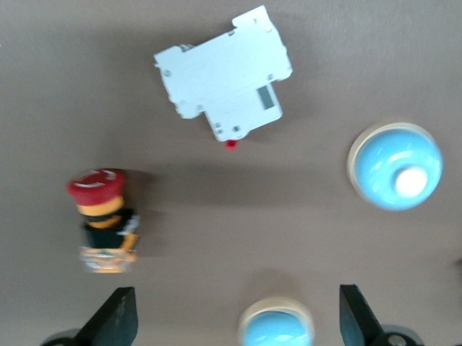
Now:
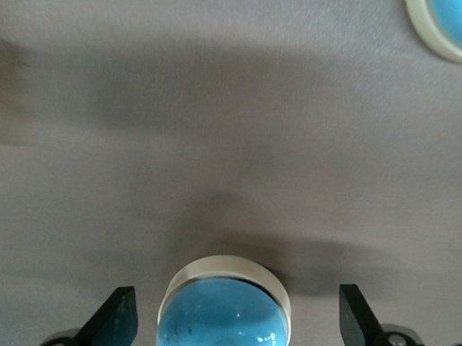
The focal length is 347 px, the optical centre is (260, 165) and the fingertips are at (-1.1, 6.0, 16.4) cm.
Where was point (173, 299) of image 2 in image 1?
[248, 326]
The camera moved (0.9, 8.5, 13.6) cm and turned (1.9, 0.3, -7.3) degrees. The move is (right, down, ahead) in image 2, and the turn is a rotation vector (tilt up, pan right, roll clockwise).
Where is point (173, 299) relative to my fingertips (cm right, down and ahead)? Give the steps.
Same point in image 1: (248, 326)
Lens distortion: small
Without the rotation = (248, 326) rotated by (-1.9, -0.3, 7.3) degrees = (225, 337)
Shift in x = 225 − 173 = 52 px
Pixels from centre = 225 − 260 = -35 px
Depth = (focal length × move right − pixels from centre × move ahead) / shift = (347 × 0.9 − (-35) × 13.6) / 52 = (312.3 − (-476)) / 52 = 788.3 / 52 = 15.2 cm
Right of the camera = (x − centre x) × depth / focal length = (173 − 260) × 15.2 / 347 = -3.8 cm
Down from the camera = (y − centre y) × depth / focal length = (299 − 165) × 15.2 / 347 = 5.9 cm
Offset = (right, down, depth) − fingertips = (-3.8, 5.9, 15.2) − (-1.1, 6.0, 16.4) = (-2.7, -0.1, -1.2) cm
Between the fingers? maybe
